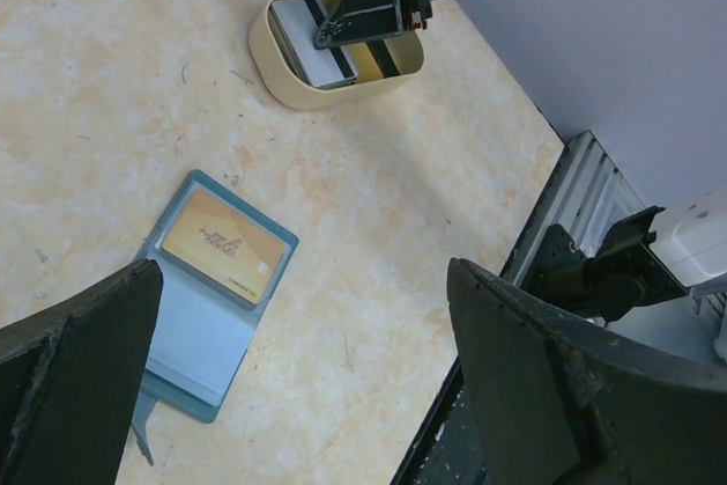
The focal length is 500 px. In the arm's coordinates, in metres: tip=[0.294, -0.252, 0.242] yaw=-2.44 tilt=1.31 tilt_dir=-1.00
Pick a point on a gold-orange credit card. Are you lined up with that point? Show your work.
Gold-orange credit card: at (216, 241)
Spot straight below the gripper: (146, 355)
Gap right in the image: about 0.040 m
Gap up in the image: about 0.086 m
Image right, in the arm's axes = (cos(yaw), sin(yaw)) = (cos(-2.44), sin(-2.44)) = (-0.764, -0.645)
Image up, in the arm's axes = (-sin(yaw), cos(yaw)) = (0.645, -0.764)
Move = gap right * image right + gap up * image up = 0.040 * (-0.764, -0.645) + 0.086 * (0.645, -0.764) = (0.025, -0.092) m
Target = tip + move = (0.294, -0.252) + (0.025, -0.092) = (0.319, -0.344) m
Length of the move = sqrt(0.025^2 + (-0.092)^2) = 0.095 m
Lined up (within 0.02 m)? 0.095 >= 0.02, so no
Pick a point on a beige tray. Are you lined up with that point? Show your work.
Beige tray: at (295, 94)
Spot straight below the gripper: (146, 355)
Gap right in the image: about 0.097 m
Gap up in the image: about 0.230 m
Image right, in the arm's axes = (cos(yaw), sin(yaw)) = (cos(-2.44), sin(-2.44)) = (-0.764, -0.645)
Image up, in the arm's axes = (-sin(yaw), cos(yaw)) = (0.645, -0.764)
Move = gap right * image right + gap up * image up = 0.097 * (-0.764, -0.645) + 0.230 * (0.645, -0.764) = (0.074, -0.238) m
Target = tip + move = (0.294, -0.252) + (0.074, -0.238) = (0.368, -0.490) m
Length of the move = sqrt(0.074^2 + (-0.238)^2) = 0.249 m
Lined up (within 0.02 m)? 0.249 >= 0.02, so no
